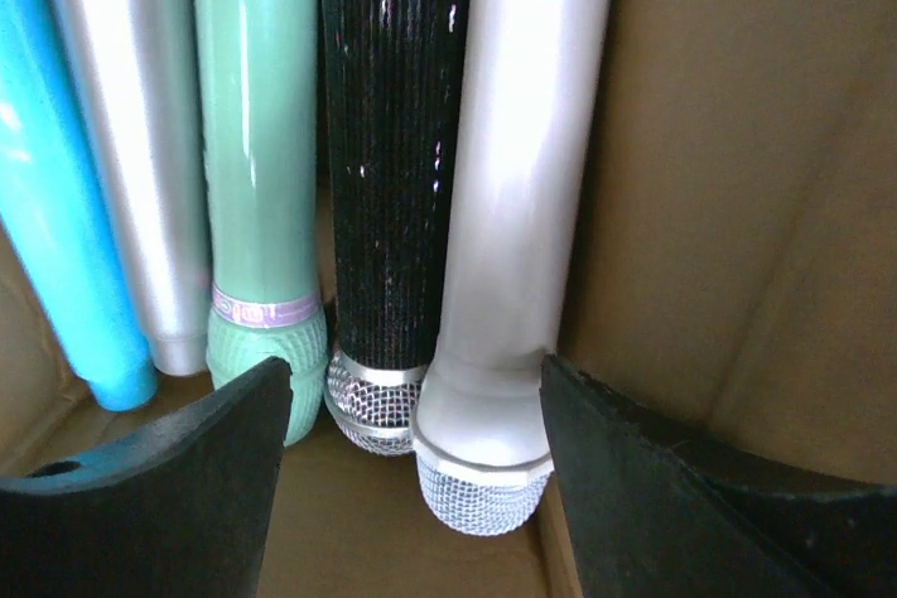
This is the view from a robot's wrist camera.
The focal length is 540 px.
* **the matte white microphone at x=485, y=463 horizontal side vs hand:** Right
* **gripper advance to level with the black sequinned microphone at x=395, y=38:** 0.044 m
* **the black sequinned microphone at x=395, y=38 lateral position vs fingertips:** Left by 0.004 m
